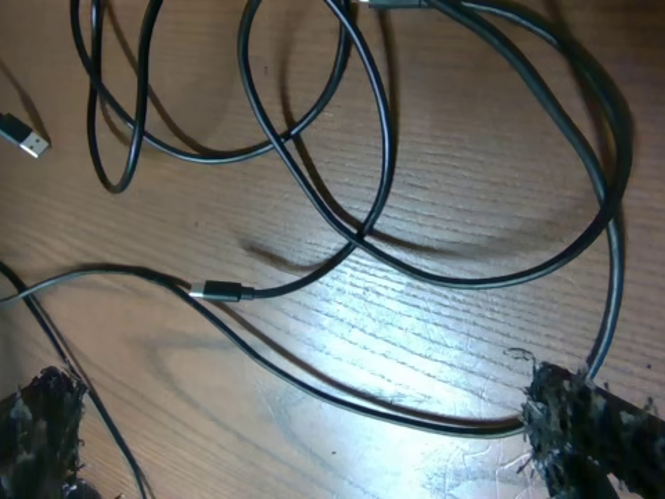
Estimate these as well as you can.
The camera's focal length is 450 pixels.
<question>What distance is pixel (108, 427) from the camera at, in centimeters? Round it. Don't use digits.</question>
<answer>Thirty-two centimetres</answer>
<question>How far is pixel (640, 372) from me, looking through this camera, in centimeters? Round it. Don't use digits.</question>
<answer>Nineteen centimetres</answer>
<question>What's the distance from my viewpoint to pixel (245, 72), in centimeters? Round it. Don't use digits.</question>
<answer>Twenty-one centimetres</answer>
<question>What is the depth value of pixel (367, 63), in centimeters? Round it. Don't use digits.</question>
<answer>Nineteen centimetres</answer>
